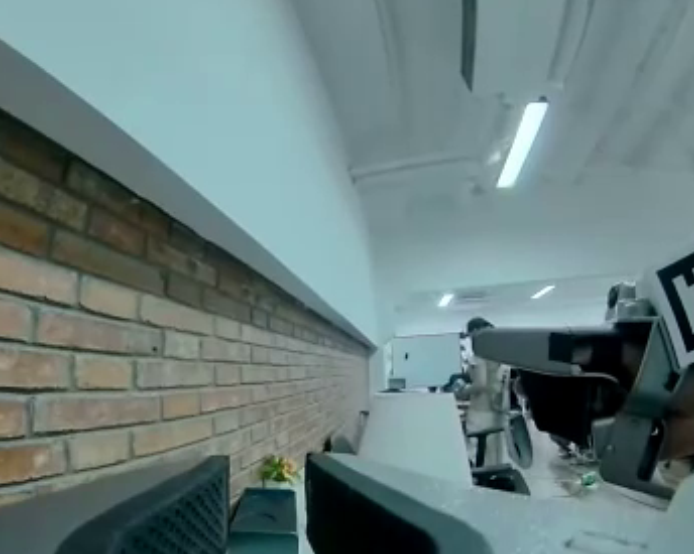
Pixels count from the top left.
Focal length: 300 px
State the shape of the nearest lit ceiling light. Long, thin rectangle
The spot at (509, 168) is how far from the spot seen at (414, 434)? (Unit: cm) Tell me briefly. Roughly 333.8 cm.
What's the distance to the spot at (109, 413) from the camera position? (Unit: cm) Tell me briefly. 34.4 cm, roughly.
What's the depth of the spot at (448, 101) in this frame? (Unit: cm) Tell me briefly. Estimated at 247.9 cm.
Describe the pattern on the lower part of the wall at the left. It has rows of staggered tan and brown bricks separated by mortar lines.
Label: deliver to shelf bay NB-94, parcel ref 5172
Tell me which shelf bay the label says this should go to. Shelf bay NB-94
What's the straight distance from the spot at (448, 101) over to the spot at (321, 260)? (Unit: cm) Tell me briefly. Just about 215.1 cm.
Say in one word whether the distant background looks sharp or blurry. Blurry
